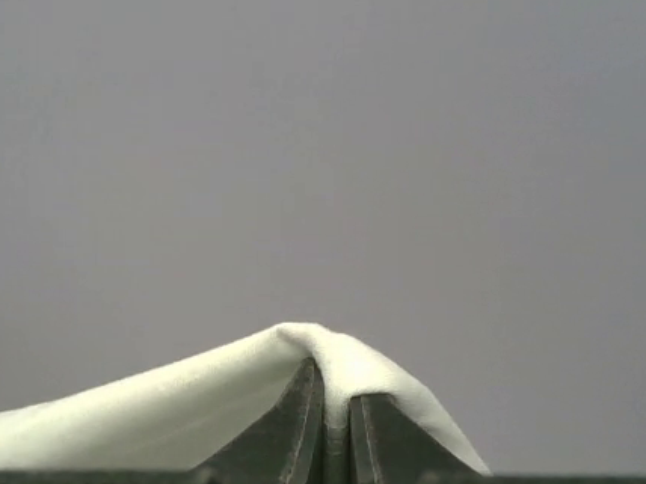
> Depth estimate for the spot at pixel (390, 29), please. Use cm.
45.3
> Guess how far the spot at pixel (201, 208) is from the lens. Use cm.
53.5
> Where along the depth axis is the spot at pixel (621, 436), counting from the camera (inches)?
22.7
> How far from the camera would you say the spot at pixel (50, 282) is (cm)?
59.0
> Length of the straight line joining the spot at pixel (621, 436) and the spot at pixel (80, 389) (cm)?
57.4
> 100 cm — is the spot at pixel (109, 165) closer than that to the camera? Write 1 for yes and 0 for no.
1
